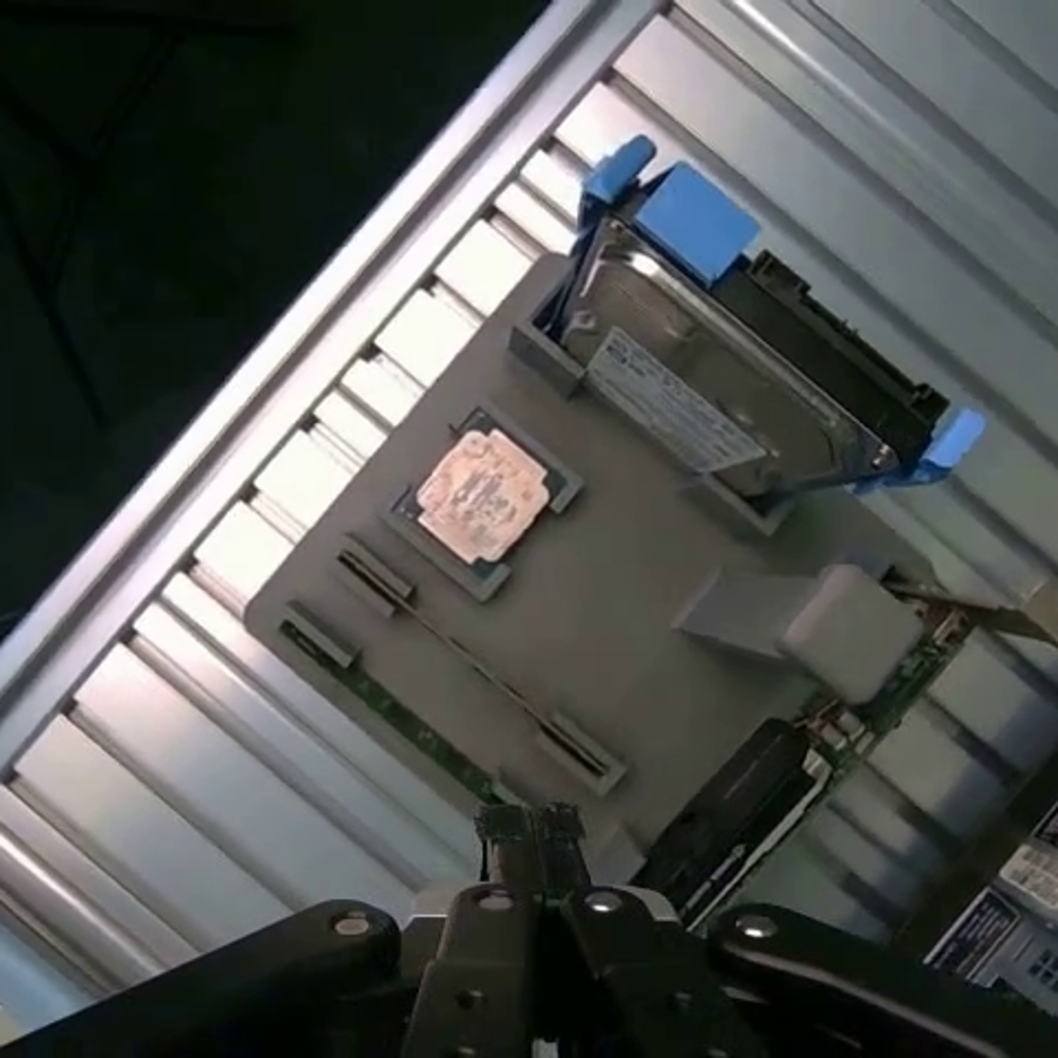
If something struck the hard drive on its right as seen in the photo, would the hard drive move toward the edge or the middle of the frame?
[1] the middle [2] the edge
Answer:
1
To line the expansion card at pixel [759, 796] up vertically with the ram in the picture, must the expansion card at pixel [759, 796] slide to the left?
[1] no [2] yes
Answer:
2
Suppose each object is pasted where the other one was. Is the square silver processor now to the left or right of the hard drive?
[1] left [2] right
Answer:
2
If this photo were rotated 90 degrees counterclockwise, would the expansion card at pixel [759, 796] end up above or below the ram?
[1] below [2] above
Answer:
2
